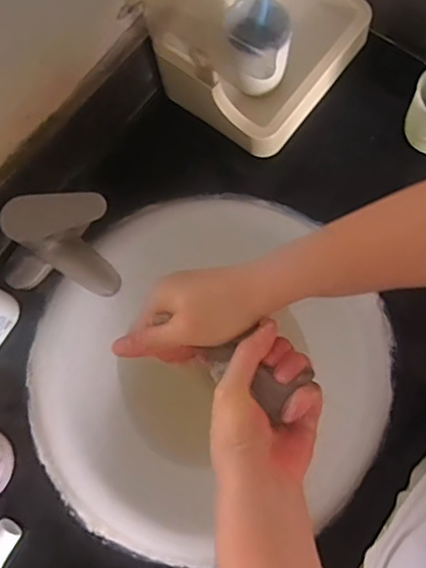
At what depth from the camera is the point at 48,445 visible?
671 millimetres

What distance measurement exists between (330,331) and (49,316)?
1.095 ft

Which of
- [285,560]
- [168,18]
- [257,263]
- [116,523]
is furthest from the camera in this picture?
[116,523]

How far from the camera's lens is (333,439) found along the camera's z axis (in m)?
0.703

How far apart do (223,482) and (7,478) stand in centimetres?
38.2

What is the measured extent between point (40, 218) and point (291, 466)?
37.2cm

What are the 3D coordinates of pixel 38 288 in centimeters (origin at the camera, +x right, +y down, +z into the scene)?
(-20.7, 0.1, 72.5)

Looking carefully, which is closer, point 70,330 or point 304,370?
point 304,370

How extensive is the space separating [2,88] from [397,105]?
0.568 meters

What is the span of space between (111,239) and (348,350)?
12.41 inches

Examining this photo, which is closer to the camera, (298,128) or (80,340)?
(80,340)

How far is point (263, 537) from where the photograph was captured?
1.197 ft

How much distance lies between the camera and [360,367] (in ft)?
2.262

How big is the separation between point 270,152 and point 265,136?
0.029 meters

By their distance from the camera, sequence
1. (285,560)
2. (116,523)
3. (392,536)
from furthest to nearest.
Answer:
(116,523), (392,536), (285,560)

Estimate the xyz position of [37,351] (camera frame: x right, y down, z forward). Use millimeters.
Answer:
(-199, 75, 703)

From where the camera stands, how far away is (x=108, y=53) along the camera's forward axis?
2.152 ft

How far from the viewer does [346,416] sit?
2.287ft

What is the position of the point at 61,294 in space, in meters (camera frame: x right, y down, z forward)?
(-0.174, 0.008, 0.702)

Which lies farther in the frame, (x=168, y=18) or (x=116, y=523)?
(x=116, y=523)

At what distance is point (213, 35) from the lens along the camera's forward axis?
57.7cm

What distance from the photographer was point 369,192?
747 millimetres

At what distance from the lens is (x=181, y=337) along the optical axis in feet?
1.350
